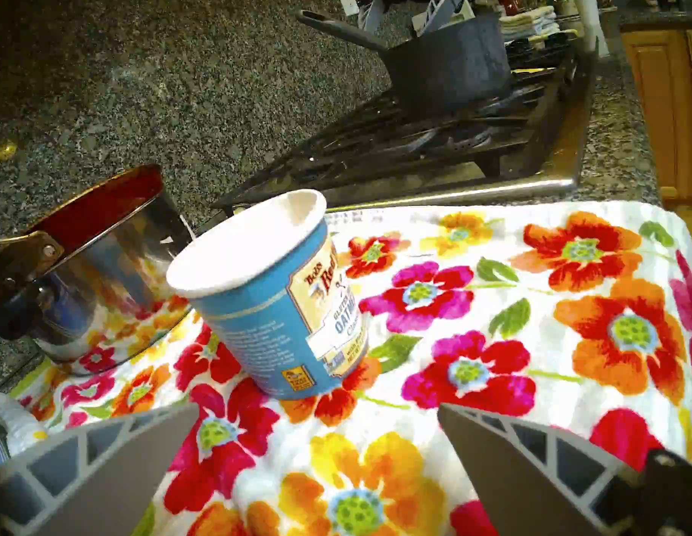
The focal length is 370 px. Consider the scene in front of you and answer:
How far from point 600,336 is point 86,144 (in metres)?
0.633

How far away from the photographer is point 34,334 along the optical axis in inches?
10.35

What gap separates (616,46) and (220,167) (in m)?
0.877

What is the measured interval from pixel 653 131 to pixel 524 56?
103.7 cm

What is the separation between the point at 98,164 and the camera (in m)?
0.506

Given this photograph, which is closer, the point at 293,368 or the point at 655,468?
the point at 655,468

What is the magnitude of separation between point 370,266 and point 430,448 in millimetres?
157

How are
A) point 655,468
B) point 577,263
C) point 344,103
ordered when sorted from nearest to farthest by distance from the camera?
point 655,468
point 577,263
point 344,103

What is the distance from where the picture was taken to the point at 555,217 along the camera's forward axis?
0.235 metres

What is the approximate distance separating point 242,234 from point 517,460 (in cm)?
17.8

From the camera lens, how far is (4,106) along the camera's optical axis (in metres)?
0.400

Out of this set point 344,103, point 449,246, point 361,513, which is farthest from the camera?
point 344,103

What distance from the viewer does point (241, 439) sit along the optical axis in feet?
0.559

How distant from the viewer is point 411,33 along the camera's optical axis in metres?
1.225

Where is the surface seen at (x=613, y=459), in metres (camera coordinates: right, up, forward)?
(0.054, -0.037, 0.064)

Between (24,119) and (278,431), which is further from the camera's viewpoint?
(24,119)

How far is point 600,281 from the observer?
175mm

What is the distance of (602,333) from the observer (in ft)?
0.492

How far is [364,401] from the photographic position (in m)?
0.167

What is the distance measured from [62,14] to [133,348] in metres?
0.535

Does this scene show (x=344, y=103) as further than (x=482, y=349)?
Yes

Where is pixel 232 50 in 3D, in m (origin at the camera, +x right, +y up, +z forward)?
(-0.213, 0.425, 0.692)

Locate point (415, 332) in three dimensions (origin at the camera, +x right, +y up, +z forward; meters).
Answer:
(0.038, -0.034, 0.196)
